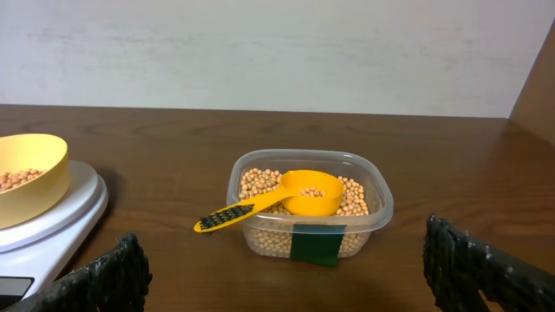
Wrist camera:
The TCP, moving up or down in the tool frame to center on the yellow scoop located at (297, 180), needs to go 8.4 cm down.
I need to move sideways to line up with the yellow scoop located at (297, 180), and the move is 2.4 cm to the right.
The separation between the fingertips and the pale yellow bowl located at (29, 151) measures 36.2 cm.
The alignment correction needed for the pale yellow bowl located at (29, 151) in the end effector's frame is 28.3 cm to the left and 5.8 cm down.
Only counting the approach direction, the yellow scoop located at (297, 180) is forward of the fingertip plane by 19.9 cm.
